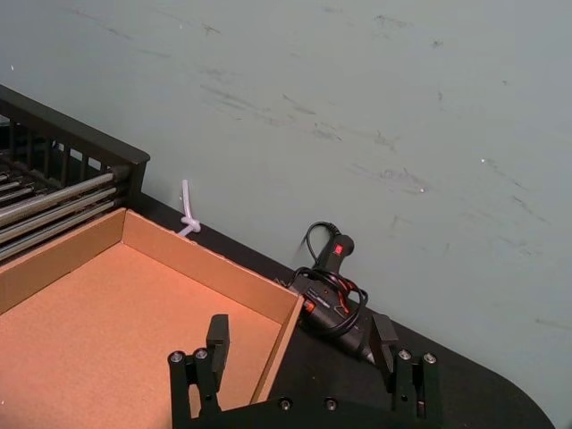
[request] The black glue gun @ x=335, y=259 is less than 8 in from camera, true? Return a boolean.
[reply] false
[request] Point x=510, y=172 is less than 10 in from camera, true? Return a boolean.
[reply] false
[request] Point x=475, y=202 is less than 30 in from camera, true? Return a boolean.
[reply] true
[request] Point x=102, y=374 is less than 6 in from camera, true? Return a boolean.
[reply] false
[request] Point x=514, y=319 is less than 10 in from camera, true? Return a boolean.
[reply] false
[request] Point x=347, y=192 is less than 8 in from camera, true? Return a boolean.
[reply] false
